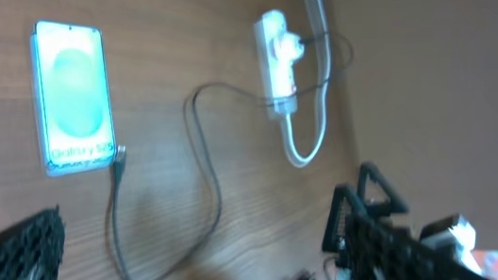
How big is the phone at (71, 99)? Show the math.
Physical size ≈ 15.4 cm
Edges: (62, 23), (80, 170)
Size in pixels = sqrt((80 - 62)^2 + (170 - 23)^2) = 148 px
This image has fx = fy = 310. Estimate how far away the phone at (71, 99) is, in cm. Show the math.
Distance = focal length * physical size / size in pixels = 310 * 15.4 / 148 = 32.3 cm
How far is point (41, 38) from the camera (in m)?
0.300
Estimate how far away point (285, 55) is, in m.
0.574
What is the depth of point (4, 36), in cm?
28.4
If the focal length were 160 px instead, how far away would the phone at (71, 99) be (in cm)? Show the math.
Distance = focal length * physical size / size in pixels = 160 * 15.4 / 148 = 16.6 cm
